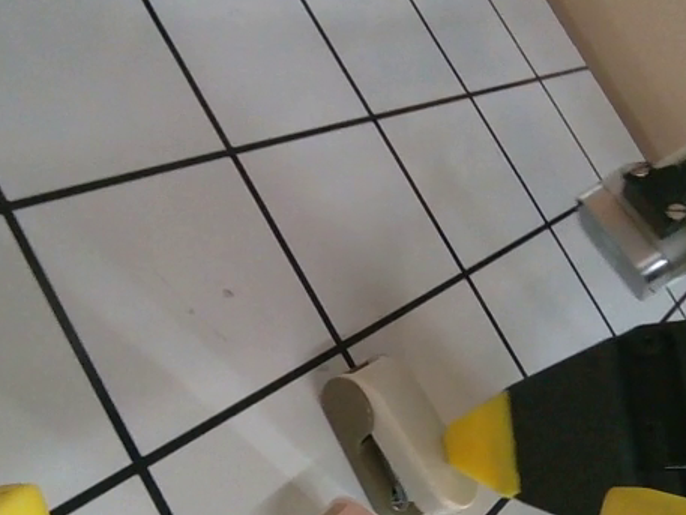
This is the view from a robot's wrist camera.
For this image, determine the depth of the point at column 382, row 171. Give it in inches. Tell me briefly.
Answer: 12.7 inches, roughly.
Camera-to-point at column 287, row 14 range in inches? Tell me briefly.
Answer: I'd say 13.1 inches.
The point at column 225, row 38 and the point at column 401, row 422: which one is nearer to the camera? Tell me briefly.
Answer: the point at column 401, row 422
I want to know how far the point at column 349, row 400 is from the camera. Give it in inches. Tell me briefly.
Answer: It's about 9.0 inches away.
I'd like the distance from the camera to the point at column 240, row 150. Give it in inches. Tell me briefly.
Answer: Approximately 10.7 inches.
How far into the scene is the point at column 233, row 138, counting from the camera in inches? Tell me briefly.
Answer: It's 10.7 inches away.
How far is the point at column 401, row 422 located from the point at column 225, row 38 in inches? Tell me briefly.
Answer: 8.0 inches
